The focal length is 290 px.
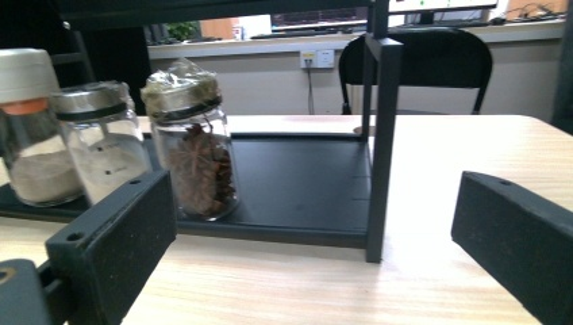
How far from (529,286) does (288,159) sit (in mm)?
348

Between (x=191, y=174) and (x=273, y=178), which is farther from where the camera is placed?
(x=273, y=178)

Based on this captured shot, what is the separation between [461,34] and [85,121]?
0.948m

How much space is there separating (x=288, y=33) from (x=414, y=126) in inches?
52.26

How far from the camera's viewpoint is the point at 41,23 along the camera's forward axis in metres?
1.165

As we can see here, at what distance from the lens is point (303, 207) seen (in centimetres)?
29.8

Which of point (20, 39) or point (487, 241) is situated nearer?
point (487, 241)

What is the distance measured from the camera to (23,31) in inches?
44.01

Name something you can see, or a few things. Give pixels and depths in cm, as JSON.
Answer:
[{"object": "black chair", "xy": [412, 67], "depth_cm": 96.2}]

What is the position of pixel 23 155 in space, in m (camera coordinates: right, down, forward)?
(-0.260, -0.009, 0.292)

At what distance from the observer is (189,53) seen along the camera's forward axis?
1698 mm

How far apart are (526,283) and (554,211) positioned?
1.9 centimetres

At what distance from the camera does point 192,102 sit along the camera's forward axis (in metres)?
0.249

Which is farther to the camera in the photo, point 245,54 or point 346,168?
point 245,54

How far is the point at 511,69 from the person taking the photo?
1.406 m

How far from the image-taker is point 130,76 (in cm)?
144.9

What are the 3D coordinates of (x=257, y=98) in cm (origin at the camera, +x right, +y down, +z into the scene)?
(-16.4, -38.6, 173.7)

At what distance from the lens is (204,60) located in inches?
67.49
